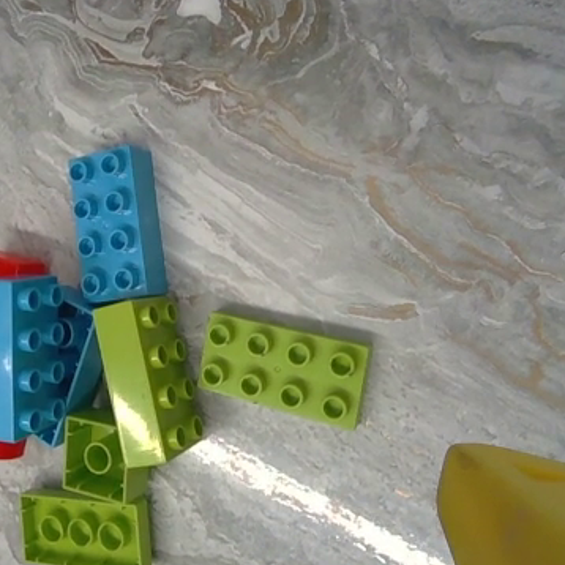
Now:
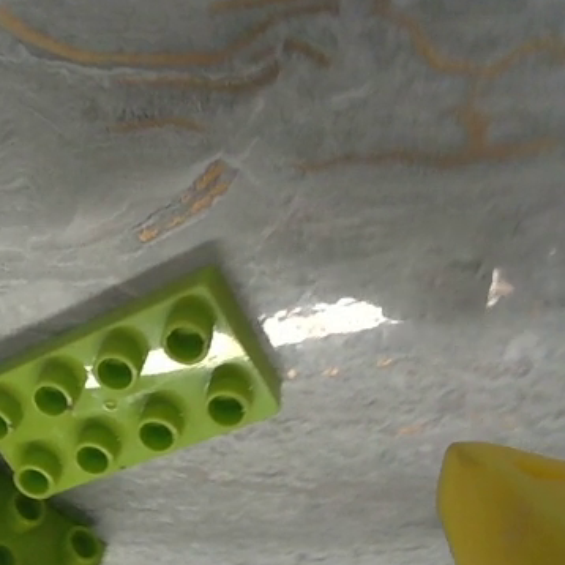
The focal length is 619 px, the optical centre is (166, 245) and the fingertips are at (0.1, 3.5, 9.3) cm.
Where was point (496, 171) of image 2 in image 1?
[532, 401]
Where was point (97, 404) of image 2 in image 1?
[270, 364]
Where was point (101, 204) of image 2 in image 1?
[345, 282]
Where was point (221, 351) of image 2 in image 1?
[351, 382]
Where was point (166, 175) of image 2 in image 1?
[384, 293]
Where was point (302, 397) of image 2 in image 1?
[363, 438]
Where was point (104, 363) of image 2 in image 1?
[292, 348]
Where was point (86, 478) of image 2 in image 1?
[235, 394]
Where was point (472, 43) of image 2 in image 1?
[560, 340]
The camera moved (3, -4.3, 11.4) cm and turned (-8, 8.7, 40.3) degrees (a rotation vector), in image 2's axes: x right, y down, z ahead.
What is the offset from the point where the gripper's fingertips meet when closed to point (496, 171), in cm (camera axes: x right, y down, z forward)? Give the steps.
Same point in image 1: (532, 401)
Lens distortion: too large to triangulate
Estimated depth ~ 10.7 cm
Right of the camera = (x - centre x) * depth / focal length = (496 - 166) * 10.7 / 619 = 5.7 cm
Down from the camera = (y - centre y) * depth / focal length = (171 - 245) * 10.7 / 619 = -1.3 cm
Offset = (right, down, depth) - fingertips = (5.7, -1.3, 10.7) - (0.1, 3.5, 9.3) = (5.6, -4.8, 1.4) cm
Between the fingers? no
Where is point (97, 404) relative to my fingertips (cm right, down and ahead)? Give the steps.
Same point in image 1: (270, 364)
Lens distortion: small
Corrected for the turn = (270, 364) rotated by (8, -8.7, -40.3) degrees = (203, 220)
Parallax in y = 220 - 404 = -184 px
Pixels from centre = 220 - 245 = -25 px
Depth = (focal length * move down - pixels from centre * move ahead) / parallax = (619 * (-4.3) - (-25) * 11.4) / (-184) = (-2661.7 - (-285)) / (-184) = -2376.7 / (-184) = 12.9 cm
Right of the camera = (x - centre x) * depth / focal length = (97 - 166) * 12.9 / 619 = -1.4 cm
Down from the camera = (y - centre y) * depth / focal length = (404 - 245) * 12.9 / 619 = 3.3 cm
Offset = (right, down, depth) - fingertips = (-1.4, 3.3, 12.9) - (0.1, 3.5, 9.3) = (-1.5, -0.2, 3.6) cm
Between the fingers? no
